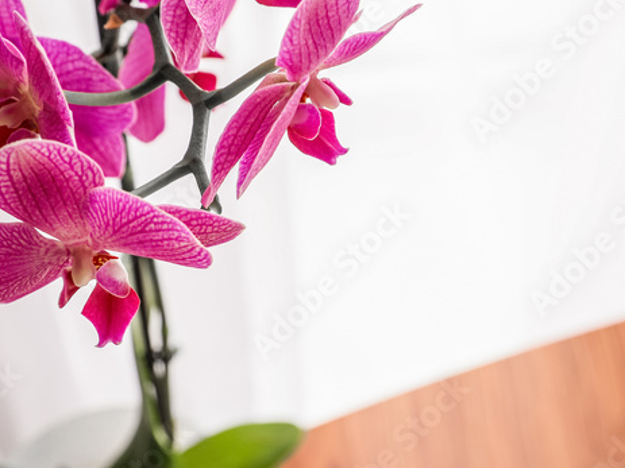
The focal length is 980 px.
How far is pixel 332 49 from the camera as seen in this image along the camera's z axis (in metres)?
0.38

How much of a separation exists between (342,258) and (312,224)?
53 millimetres

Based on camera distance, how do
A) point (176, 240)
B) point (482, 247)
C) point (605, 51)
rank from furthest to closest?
point (482, 247), point (605, 51), point (176, 240)

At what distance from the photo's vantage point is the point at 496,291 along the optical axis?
1.03 m

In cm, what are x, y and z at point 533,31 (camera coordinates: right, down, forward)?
(19, -17, 82)

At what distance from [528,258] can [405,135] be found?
0.62 feet

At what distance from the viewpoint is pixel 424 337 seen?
1.08 metres

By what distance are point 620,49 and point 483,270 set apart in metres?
0.30

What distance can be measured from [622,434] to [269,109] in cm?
53

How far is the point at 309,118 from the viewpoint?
40cm

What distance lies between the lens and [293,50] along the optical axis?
14.9 inches

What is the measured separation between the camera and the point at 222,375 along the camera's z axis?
961 millimetres

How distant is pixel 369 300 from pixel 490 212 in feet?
0.56

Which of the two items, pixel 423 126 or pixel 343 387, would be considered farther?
pixel 343 387

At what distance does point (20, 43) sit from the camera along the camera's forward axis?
0.39 metres

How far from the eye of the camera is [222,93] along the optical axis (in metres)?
0.40

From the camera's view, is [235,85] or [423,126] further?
[423,126]

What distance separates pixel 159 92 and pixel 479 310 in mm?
645

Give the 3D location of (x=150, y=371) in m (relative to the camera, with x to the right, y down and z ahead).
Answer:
(-0.08, 0.07, 0.53)

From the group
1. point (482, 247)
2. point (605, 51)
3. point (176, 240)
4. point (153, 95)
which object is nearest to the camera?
point (176, 240)

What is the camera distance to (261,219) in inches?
32.0

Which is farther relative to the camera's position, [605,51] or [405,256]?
[405,256]

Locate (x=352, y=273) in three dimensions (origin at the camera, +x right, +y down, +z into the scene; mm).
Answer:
(42, 41, 1017)
